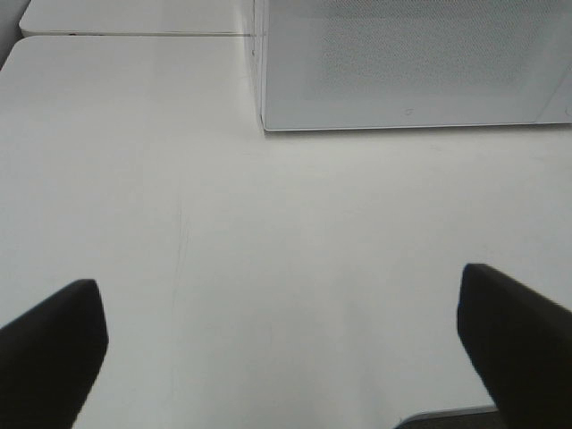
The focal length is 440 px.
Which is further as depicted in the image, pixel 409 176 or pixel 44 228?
pixel 409 176

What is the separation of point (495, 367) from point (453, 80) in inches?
17.95

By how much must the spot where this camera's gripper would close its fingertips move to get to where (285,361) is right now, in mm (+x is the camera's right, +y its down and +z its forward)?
(1, 104, 241)

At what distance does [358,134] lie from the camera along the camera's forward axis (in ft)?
1.816

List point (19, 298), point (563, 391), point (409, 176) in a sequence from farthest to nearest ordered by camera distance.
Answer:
1. point (409, 176)
2. point (19, 298)
3. point (563, 391)

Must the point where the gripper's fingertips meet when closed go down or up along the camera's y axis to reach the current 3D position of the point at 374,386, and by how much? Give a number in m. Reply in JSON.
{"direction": "down", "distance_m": 0.120}

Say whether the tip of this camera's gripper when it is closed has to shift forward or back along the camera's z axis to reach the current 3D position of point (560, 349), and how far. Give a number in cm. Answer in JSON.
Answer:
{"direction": "back", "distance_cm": 3.9}

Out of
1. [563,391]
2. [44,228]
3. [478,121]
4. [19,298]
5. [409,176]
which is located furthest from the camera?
[478,121]

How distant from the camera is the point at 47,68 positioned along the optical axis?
24.13 inches

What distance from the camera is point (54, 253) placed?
0.418m

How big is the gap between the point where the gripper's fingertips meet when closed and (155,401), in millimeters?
268

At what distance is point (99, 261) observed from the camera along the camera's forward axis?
415mm

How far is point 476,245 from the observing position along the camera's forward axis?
45.0cm

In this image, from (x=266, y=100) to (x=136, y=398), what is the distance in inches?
12.42

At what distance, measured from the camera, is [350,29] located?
44.1 centimetres

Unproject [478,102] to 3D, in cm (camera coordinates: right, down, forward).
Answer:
(23.2, -11.1, 53.1)

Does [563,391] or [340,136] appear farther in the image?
[340,136]

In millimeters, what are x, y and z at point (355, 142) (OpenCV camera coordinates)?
(87, -65, 543)

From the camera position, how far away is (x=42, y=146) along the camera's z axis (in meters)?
0.512

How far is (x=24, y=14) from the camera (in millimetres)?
701

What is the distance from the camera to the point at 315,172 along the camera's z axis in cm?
50.6

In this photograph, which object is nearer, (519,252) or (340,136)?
(519,252)

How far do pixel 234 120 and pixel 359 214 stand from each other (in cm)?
20.6

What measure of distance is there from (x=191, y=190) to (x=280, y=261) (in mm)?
130

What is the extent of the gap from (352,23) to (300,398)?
13.53 inches

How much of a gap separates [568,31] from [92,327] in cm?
54.3

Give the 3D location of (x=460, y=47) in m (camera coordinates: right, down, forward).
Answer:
(0.187, -0.157, 0.473)
